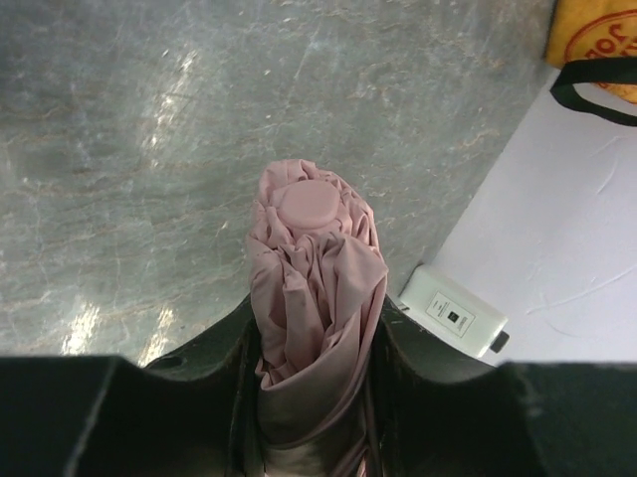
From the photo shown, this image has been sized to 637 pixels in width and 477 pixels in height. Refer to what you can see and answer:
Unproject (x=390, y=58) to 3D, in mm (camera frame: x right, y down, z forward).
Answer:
(48, -133, 284)

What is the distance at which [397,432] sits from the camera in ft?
0.24

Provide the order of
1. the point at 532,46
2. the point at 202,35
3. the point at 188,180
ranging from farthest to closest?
the point at 532,46 > the point at 188,180 > the point at 202,35

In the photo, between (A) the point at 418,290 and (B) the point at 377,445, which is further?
(A) the point at 418,290

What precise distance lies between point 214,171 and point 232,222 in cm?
4.4

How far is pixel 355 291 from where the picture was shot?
3.68 inches

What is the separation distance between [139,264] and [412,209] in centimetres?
35.9

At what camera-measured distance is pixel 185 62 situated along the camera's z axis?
0.17 m

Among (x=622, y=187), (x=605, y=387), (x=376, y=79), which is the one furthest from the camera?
(x=622, y=187)

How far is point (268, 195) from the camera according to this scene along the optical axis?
11.5cm

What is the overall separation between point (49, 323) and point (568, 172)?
0.74 metres

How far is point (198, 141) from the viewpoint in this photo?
0.20 meters

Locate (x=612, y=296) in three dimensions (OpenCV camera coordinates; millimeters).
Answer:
(475, 94, 636)

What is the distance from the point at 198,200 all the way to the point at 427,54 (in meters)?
0.23

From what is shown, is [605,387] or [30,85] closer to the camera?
[605,387]

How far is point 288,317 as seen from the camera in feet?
0.30

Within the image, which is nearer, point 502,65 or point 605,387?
point 605,387

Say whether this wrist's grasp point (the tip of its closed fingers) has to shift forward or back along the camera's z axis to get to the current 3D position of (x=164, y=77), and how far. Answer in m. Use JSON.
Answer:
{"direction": "forward", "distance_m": 0.019}

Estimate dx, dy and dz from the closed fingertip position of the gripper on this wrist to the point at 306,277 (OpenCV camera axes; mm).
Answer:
(-2, -10, -54)

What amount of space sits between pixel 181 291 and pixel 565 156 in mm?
676

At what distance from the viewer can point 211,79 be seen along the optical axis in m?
0.18

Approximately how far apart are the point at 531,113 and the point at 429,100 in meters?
0.42

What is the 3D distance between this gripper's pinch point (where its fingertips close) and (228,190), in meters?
0.11

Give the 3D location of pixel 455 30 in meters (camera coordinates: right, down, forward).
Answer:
(0.113, -0.180, 0.332)

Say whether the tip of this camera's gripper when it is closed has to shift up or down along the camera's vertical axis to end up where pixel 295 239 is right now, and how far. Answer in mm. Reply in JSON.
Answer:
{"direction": "up", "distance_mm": 20}

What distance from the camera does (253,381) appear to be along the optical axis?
0.313 ft

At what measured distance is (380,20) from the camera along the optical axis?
0.25 meters
